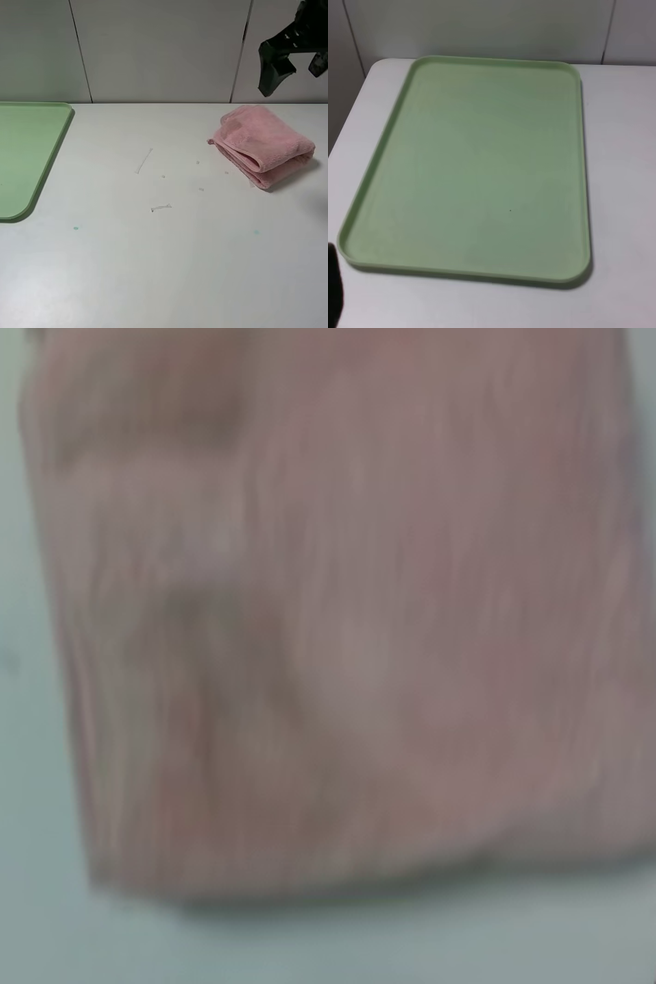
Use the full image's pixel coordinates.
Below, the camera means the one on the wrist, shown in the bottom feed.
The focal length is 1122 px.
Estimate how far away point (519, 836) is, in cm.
28.3
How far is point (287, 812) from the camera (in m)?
0.283
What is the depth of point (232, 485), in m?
0.284
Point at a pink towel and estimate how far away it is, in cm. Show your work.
Location: (344, 592)
Edges: (54, 622), (649, 550)
Size in pixels = √((649 - 54)² + (622 - 550)²) = 599 px
Physical size ≈ 16.0 cm
Depth = focal length × physical size / size in pixels = 1122 × 16.0 / 599 = 30.0 cm
